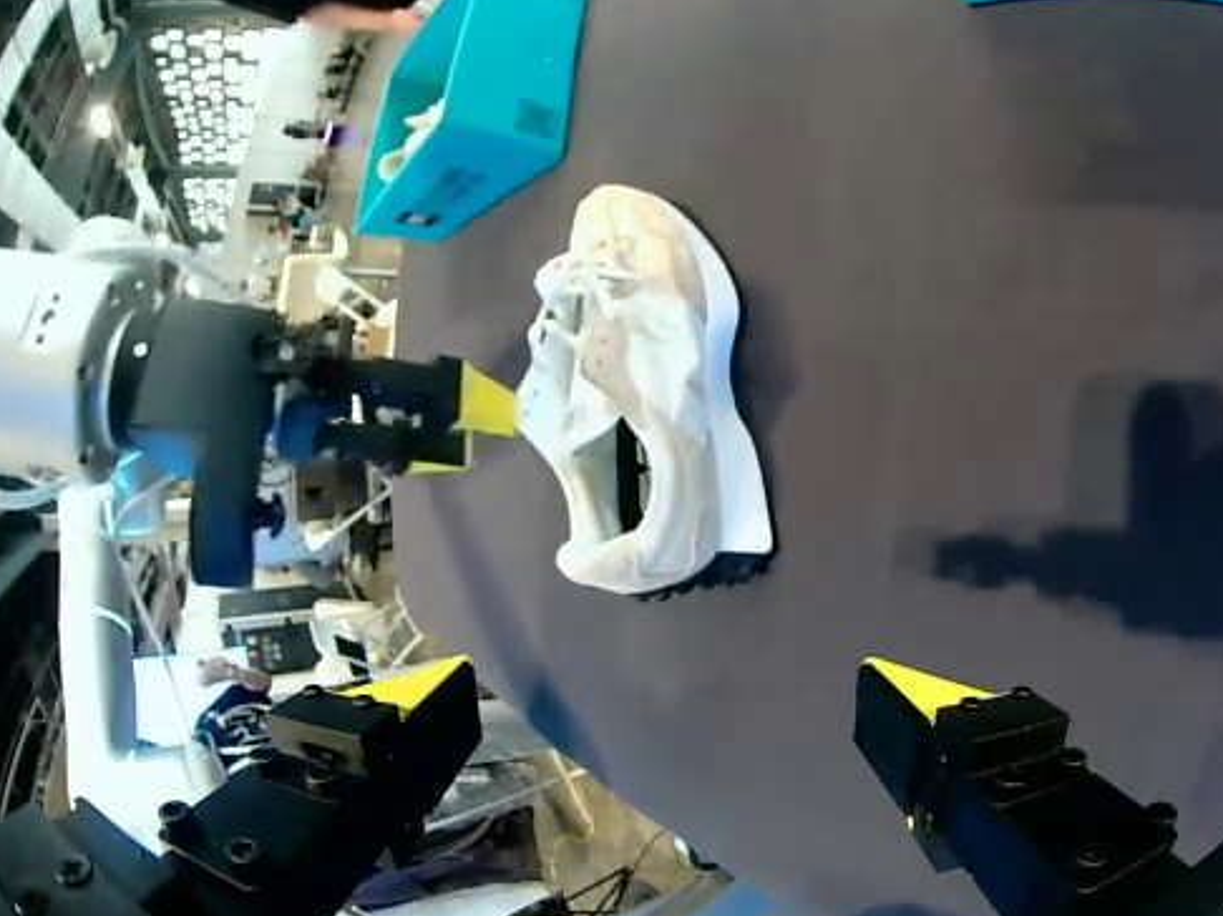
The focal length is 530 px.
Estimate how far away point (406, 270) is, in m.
0.843
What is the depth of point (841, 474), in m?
0.289
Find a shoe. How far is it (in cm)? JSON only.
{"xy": [630, 335], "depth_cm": 27.8}
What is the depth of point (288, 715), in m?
0.063
